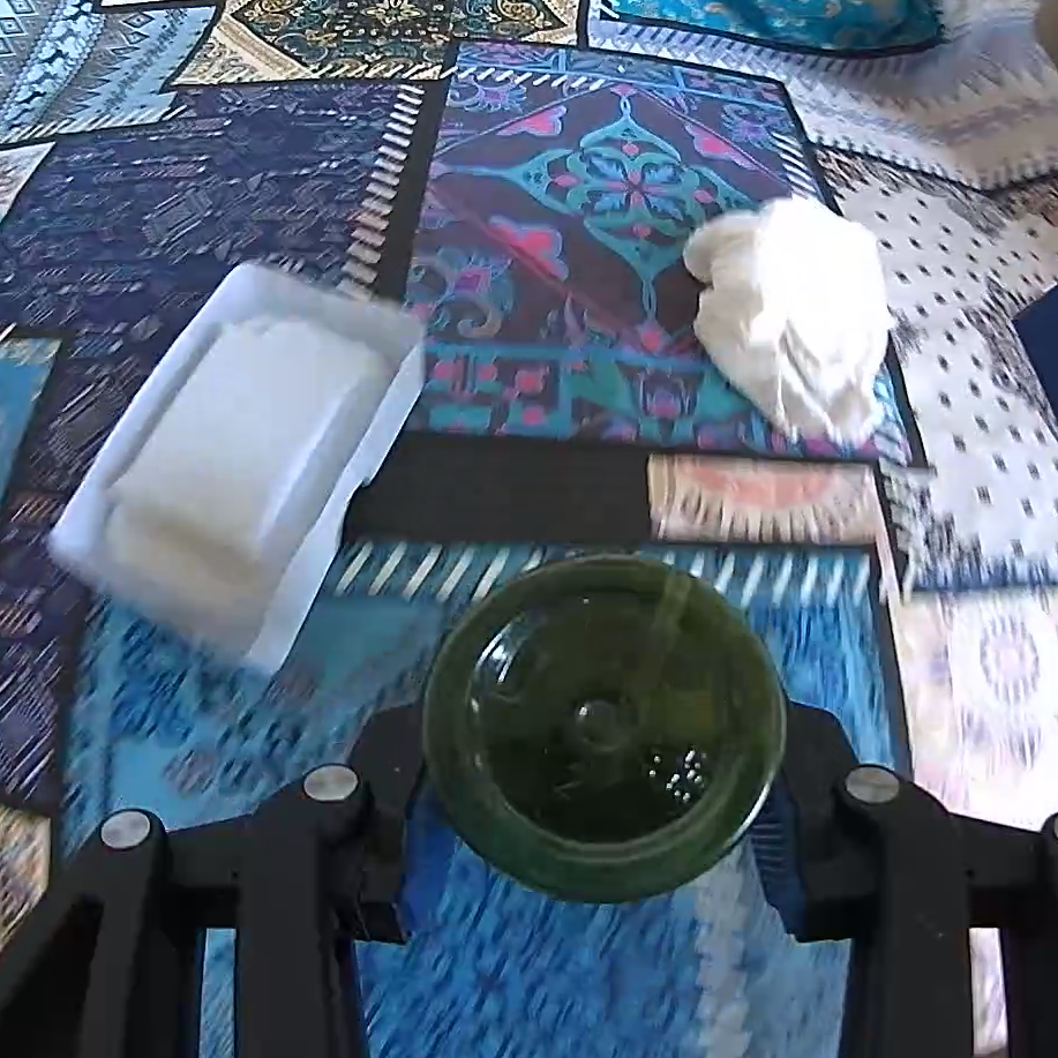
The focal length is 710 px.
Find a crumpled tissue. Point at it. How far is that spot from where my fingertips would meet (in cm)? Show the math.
Where the fingertips would meet: at (603, 660), depth ≈ 13.1 cm
Crumpled tissue: at (794, 330), depth ≈ 24.0 cm
Ahead = object depth - fingertip depth = 24.0 - 13.1 = 10.9 cm
Right of the fingertips ≈ 6.7 cm
Down from the fingertips ≈ -8.5 cm
Total distance = √(ahead² + right² + down²) = √(10.9² + 6.7² + (-8.5)²) = 15.4 cm
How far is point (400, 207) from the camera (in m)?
0.264
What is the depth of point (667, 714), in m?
0.083
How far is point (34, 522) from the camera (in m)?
0.174
